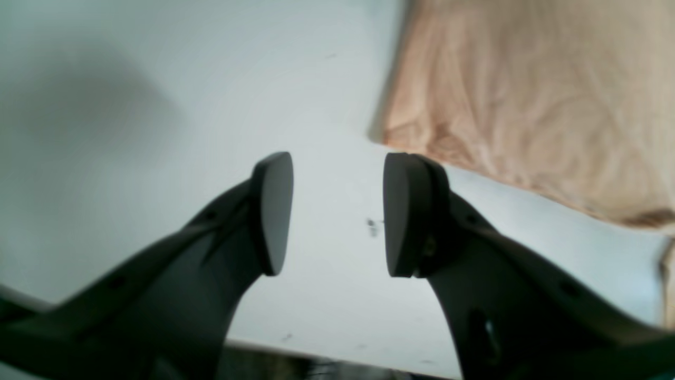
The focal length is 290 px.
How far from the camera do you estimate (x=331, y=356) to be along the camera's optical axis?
0.205m

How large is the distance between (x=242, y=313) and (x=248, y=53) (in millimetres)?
172

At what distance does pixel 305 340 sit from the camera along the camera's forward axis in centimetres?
19.9

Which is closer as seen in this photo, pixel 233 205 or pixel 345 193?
pixel 233 205

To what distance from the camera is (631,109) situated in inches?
10.83

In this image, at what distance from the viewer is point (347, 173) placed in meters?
0.205

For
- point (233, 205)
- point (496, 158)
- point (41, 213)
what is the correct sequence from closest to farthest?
point (233, 205) → point (41, 213) → point (496, 158)

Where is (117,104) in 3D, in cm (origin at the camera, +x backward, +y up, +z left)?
(-17.1, 5.3, 13.6)

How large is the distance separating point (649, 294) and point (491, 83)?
11.49 inches

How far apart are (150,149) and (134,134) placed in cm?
1.2

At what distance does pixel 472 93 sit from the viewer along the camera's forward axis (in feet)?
0.751

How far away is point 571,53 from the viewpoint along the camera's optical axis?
254mm

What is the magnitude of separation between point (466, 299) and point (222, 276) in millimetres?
66

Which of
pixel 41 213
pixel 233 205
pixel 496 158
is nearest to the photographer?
pixel 233 205

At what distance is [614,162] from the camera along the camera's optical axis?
0.274 metres

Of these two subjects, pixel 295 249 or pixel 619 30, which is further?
pixel 619 30

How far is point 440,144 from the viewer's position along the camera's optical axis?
220 mm

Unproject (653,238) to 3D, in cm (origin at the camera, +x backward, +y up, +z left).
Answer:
(-29.8, -4.8, -33.0)

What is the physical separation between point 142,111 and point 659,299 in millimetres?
509

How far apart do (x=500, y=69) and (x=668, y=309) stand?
327 mm

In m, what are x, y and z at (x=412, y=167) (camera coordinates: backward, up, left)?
(-0.092, 0.008, -0.022)

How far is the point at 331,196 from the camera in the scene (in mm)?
203

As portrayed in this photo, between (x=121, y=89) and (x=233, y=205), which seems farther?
(x=121, y=89)
